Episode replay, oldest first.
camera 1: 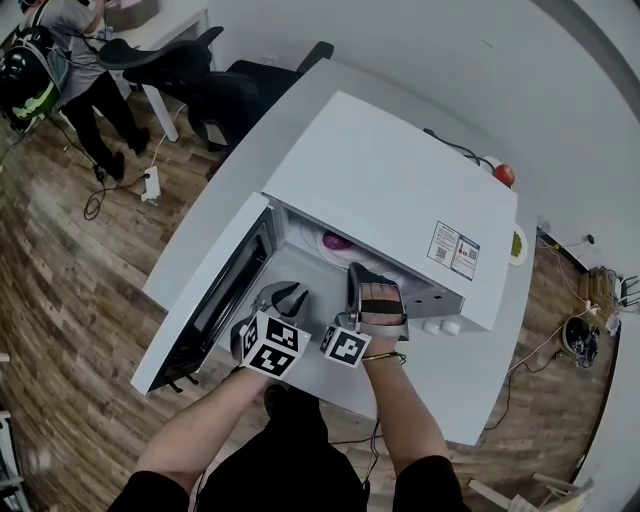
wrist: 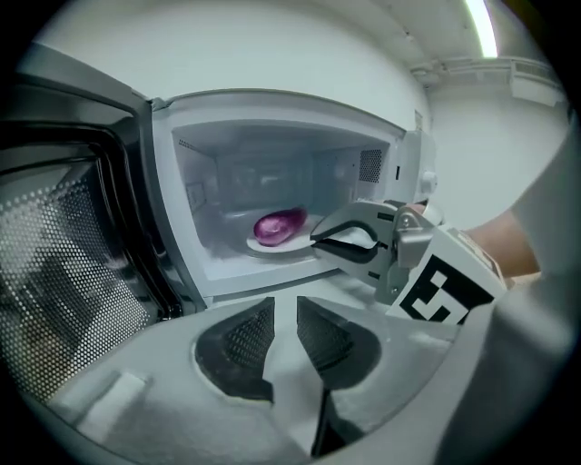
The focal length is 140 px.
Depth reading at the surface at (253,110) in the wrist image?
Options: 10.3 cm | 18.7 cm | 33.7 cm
10.3 cm

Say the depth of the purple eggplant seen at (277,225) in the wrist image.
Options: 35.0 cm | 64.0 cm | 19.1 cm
19.1 cm

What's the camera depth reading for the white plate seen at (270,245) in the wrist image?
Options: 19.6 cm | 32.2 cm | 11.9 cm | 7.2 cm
19.6 cm

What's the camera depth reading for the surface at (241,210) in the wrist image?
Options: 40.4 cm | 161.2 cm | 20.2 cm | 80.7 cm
40.4 cm

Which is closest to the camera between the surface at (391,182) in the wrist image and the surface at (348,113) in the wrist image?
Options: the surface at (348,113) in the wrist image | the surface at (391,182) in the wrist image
the surface at (348,113) in the wrist image

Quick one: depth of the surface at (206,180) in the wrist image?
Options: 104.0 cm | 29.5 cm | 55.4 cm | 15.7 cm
29.5 cm

